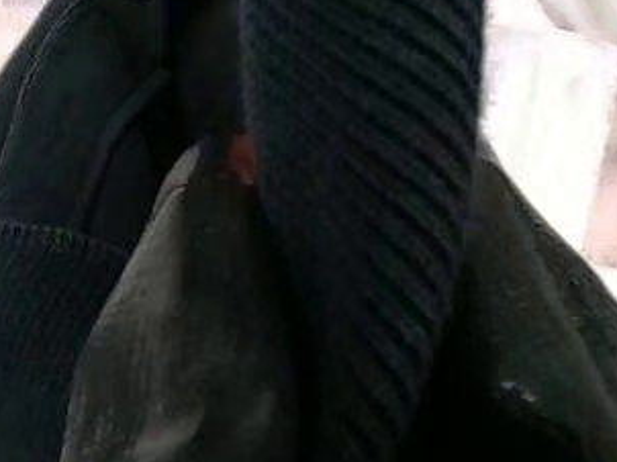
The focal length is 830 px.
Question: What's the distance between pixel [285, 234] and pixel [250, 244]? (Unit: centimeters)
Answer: It's about 0.3 cm.

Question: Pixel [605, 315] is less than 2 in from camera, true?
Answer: no

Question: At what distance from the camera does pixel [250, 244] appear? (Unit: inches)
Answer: Depth: 2.5 in.

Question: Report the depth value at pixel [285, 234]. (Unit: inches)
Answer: It's roughly 2.5 in from the lens.

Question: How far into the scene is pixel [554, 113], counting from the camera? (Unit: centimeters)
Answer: Looks like 106.6 cm.

